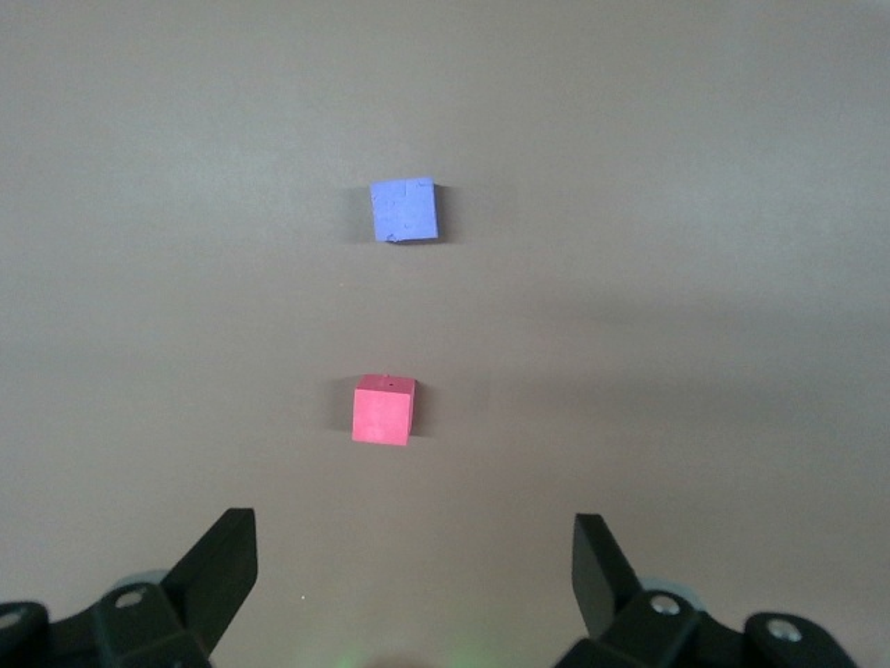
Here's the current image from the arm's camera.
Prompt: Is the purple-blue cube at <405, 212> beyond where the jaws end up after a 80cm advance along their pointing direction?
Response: no

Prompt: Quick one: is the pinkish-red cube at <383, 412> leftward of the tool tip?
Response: yes

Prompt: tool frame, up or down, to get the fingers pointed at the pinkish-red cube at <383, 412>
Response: down

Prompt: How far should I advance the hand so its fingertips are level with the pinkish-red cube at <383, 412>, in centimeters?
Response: about 41.0cm

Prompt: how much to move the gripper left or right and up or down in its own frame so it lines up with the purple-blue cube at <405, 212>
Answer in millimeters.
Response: left by 34mm and up by 156mm

